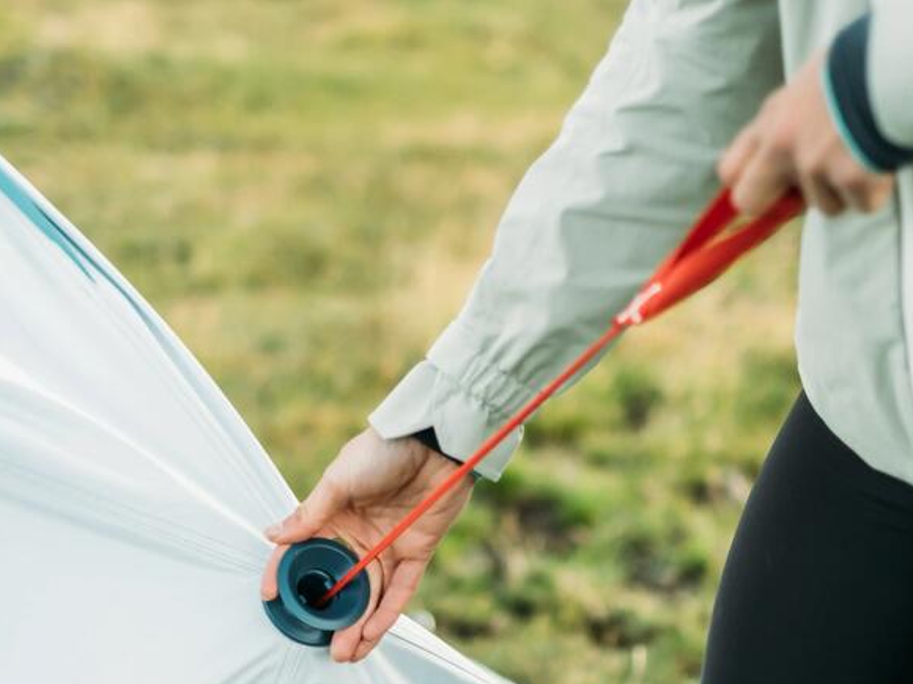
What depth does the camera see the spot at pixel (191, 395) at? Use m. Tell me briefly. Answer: Roughly 1.50 metres.
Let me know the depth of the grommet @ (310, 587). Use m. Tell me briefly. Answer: Maybe 1.44 metres.
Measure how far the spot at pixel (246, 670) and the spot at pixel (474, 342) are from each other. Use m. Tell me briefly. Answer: It comes to 0.24 metres.
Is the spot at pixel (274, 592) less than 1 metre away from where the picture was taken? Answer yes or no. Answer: No
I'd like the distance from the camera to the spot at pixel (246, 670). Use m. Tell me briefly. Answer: Around 1.42 metres.
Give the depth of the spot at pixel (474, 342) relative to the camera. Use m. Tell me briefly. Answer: I'd estimate 1.36 metres.
